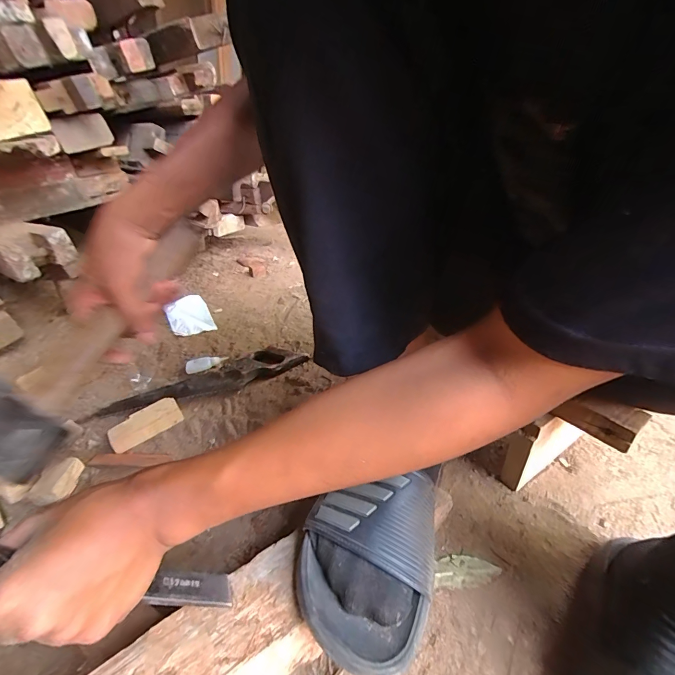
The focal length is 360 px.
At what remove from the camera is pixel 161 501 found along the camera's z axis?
228mm

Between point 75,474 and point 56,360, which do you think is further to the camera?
point 56,360

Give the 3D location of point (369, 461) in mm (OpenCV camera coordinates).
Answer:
(18, 70, 204)

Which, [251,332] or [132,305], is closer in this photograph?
[132,305]

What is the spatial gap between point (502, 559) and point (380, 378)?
11.64 inches

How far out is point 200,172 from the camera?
1.255 feet

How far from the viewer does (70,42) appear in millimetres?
600

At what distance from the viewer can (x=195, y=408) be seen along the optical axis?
2.037ft

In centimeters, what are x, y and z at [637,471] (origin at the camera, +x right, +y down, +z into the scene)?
(37.9, 16.9, 45.3)

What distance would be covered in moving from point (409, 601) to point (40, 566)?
0.232m

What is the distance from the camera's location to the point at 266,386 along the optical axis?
65.6 centimetres

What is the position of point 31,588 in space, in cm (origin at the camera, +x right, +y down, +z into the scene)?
(-15.9, 13.0, 18.6)

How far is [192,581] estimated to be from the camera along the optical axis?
10.57 inches

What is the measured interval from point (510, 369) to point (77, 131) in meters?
0.873

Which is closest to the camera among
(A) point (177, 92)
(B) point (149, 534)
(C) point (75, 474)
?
(B) point (149, 534)

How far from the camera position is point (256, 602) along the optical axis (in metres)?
0.279

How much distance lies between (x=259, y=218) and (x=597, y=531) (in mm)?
1176

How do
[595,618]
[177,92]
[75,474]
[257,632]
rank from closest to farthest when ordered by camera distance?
[257,632], [595,618], [75,474], [177,92]

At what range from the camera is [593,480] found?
444 millimetres

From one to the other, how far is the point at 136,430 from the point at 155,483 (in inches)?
15.53

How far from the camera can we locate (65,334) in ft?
2.497

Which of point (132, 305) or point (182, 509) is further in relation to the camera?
point (132, 305)

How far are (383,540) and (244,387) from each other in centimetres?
43.5
